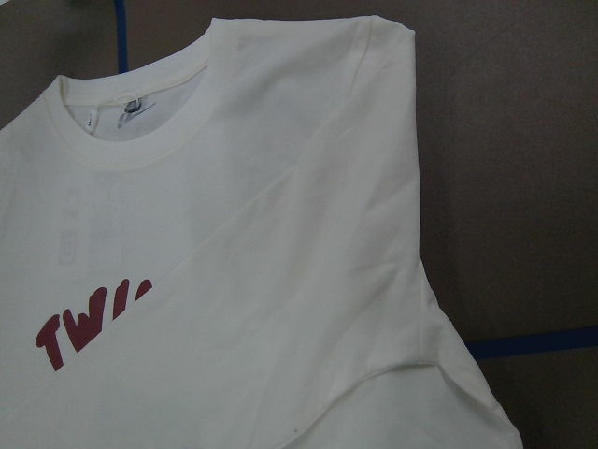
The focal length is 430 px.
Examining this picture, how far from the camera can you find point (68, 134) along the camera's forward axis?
390 mm

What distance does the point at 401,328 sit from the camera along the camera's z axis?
0.257 meters

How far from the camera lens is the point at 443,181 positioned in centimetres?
26.8

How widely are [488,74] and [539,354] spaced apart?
16.8cm

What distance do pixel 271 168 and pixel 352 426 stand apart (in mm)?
177

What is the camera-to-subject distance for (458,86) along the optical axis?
275 millimetres

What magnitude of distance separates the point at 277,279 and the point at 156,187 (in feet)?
0.426

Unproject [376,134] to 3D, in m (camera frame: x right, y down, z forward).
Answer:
(0.050, -0.059, 0.287)

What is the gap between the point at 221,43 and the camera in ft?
1.132

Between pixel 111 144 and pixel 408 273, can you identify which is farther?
pixel 111 144

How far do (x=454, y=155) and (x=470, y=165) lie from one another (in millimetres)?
11

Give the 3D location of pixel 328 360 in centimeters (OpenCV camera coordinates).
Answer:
(1.8, 8.5, 26.9)

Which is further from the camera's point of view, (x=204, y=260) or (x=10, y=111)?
(x=10, y=111)

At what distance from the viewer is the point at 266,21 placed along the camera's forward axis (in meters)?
0.333

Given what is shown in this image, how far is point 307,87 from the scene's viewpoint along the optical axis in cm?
31.2

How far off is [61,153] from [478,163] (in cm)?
34.9

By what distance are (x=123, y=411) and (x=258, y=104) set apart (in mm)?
249

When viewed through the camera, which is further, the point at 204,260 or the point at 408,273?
the point at 204,260

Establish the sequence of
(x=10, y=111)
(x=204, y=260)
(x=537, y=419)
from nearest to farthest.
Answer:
(x=537, y=419)
(x=204, y=260)
(x=10, y=111)

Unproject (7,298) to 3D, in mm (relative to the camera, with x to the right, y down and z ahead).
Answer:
(-260, 67, 383)

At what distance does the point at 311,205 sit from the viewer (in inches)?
11.64

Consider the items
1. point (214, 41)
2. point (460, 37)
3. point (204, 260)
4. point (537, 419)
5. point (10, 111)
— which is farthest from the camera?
point (10, 111)

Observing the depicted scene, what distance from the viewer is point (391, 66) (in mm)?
280
